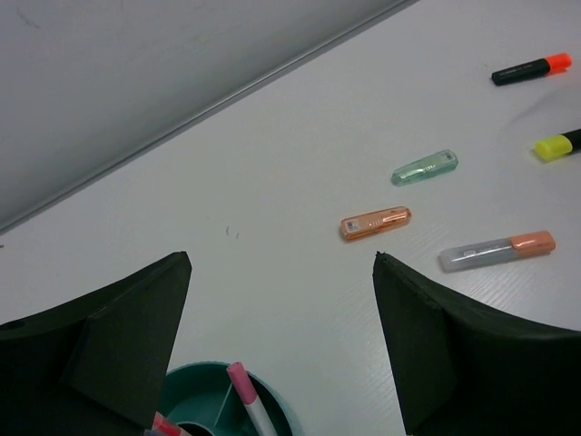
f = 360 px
| the spot at (154,144) z-depth | 0.598 metres |
| depth reading for the pink-capped pen at (247,400) | 0.259 metres |
| the spot at (290,122) vs the spot at (175,239) nearer | the spot at (175,239) |
